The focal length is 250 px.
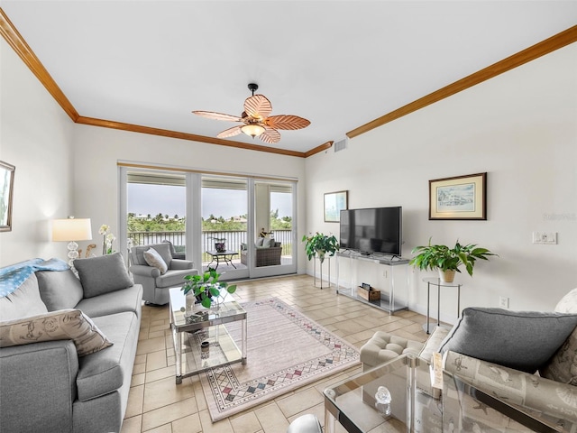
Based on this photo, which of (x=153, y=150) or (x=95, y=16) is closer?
(x=95, y=16)

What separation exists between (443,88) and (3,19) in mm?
4255

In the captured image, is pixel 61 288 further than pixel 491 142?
No

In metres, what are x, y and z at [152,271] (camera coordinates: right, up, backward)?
(-1.95, -0.80, -3.64)

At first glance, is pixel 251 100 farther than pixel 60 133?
No

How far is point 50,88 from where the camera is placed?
9.62 feet

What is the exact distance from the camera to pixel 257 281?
207 inches

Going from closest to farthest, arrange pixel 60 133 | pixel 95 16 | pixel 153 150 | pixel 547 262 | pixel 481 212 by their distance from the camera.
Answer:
1. pixel 95 16
2. pixel 547 262
3. pixel 481 212
4. pixel 60 133
5. pixel 153 150

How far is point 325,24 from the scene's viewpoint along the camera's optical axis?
206cm

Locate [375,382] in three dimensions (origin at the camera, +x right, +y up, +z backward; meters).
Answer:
(0.47, -0.90, -1.37)

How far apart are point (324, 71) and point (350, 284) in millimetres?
3523

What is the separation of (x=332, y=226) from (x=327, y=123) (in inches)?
79.6

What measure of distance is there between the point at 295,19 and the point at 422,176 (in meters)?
2.48

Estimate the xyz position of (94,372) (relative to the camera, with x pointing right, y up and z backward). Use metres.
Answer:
(-1.04, -0.83, -1.36)

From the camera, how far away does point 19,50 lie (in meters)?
2.27

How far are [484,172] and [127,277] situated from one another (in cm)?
424

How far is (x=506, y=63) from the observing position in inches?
100

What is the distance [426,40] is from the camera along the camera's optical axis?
2.23m

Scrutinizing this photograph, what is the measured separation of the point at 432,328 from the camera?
2984 millimetres

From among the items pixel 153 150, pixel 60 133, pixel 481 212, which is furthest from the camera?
pixel 153 150

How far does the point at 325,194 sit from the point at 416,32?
11.1ft

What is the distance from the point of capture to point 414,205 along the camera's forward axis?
3539mm

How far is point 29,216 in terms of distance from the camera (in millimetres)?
2566
